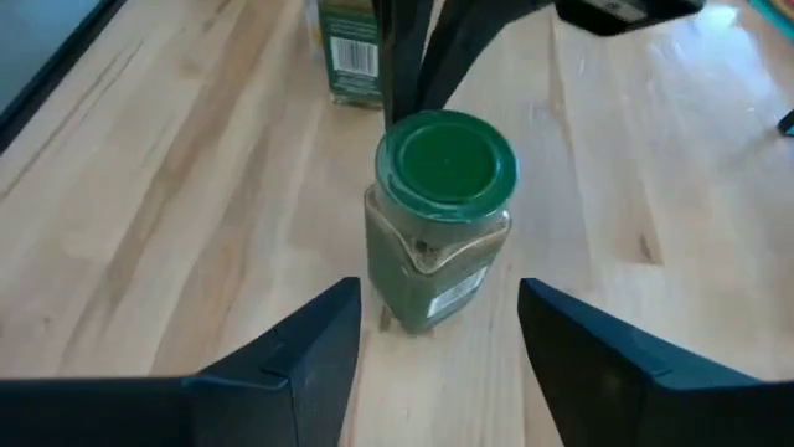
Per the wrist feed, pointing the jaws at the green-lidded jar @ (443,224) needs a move up.
